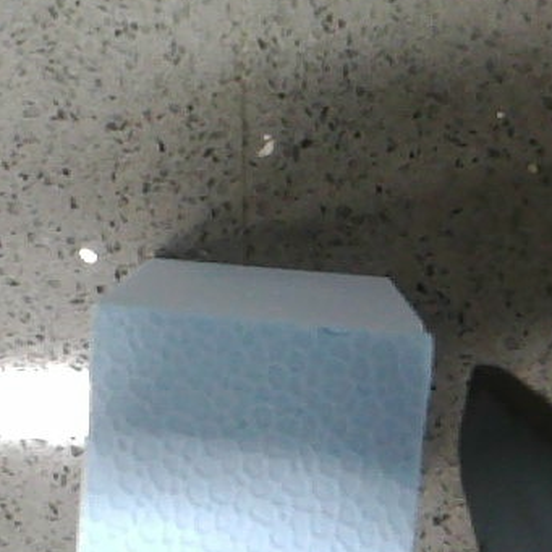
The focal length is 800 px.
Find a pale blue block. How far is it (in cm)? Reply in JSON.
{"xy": [256, 413], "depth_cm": 14.1}
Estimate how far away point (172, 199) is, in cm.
19.9
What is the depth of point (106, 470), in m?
0.143
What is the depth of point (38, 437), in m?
0.206
